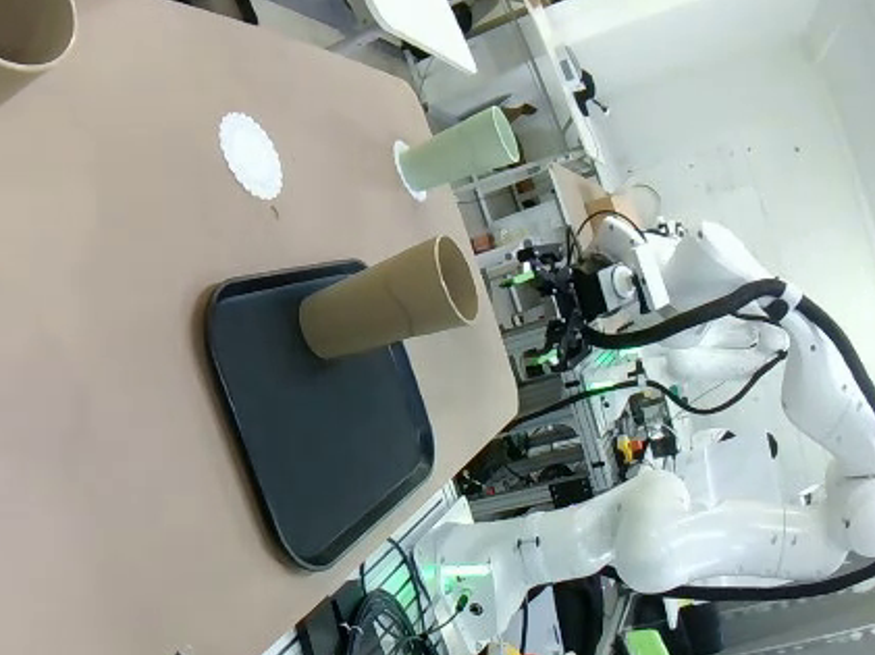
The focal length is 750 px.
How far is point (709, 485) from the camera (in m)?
2.525
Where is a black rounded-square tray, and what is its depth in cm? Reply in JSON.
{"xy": [335, 439], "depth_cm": 73.5}
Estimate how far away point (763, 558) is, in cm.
92.0
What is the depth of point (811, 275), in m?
4.227
